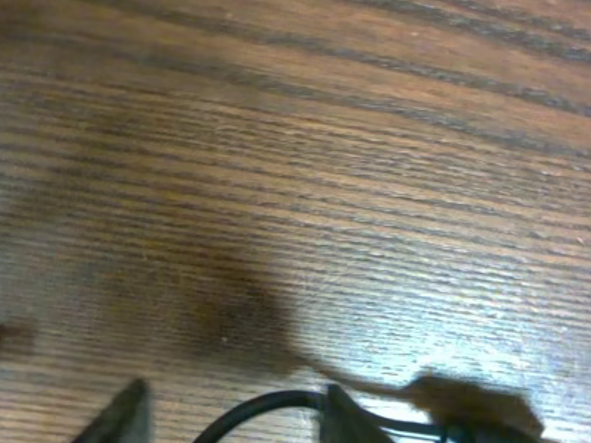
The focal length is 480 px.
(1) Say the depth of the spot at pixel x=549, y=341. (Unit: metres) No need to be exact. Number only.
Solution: 0.12
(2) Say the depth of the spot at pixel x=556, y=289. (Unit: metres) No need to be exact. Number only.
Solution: 0.11
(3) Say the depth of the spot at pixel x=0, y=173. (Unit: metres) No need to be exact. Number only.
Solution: 0.09
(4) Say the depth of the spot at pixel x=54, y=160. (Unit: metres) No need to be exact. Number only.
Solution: 0.09
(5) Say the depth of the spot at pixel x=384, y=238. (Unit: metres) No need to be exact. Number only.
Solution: 0.10
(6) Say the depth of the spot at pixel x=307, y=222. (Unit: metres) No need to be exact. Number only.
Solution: 0.10
